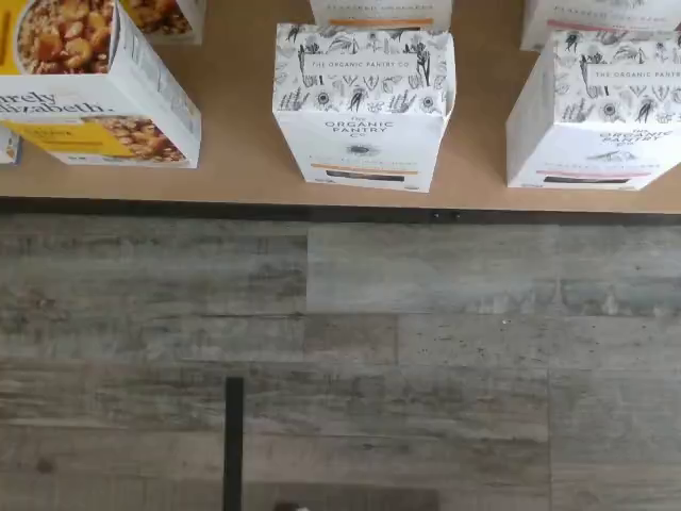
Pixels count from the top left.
- Quick sanity check: the spot at pixel (31, 348) more than 1 m out from the camera?
- No
- Find the distance between the spot at pixel (246, 21) and the camera. Reply in plain English.
- Roughly 0.649 m from the viewpoint.
- At what distance from the camera does the spot at pixel (267, 93) appear? Reply in plain English.
- The camera is 0.635 m from the spot at pixel (267, 93).
- Estimate how far from the lens the spot at pixel (453, 223) is. Reply in plain English.
- About 0.670 m from the camera.
- Work out how far the spot at pixel (447, 291) is from the camera's viewpoint. Reply in plain English.
- Looks like 0.666 m.
